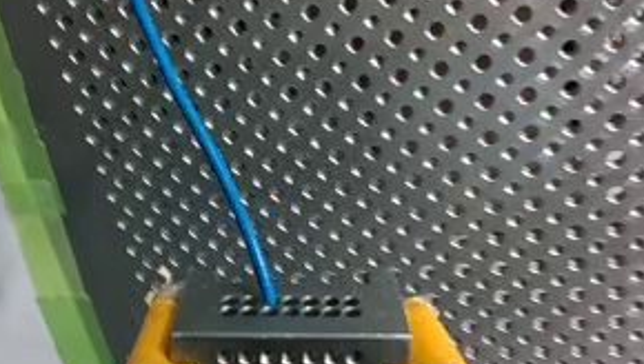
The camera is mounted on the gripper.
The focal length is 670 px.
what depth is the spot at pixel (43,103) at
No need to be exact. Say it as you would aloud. forty centimetres
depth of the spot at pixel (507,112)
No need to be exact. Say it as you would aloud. thirty-five centimetres
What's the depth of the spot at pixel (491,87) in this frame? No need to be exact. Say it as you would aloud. thirty-five centimetres
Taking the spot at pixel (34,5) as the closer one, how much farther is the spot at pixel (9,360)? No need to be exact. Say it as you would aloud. thirteen centimetres
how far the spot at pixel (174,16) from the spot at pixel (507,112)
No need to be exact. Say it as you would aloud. eighteen centimetres
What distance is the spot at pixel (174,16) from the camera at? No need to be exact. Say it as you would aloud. thirty-six centimetres
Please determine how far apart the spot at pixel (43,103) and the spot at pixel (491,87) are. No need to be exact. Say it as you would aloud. twenty-six centimetres
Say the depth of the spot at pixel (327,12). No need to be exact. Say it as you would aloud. thirty-five centimetres
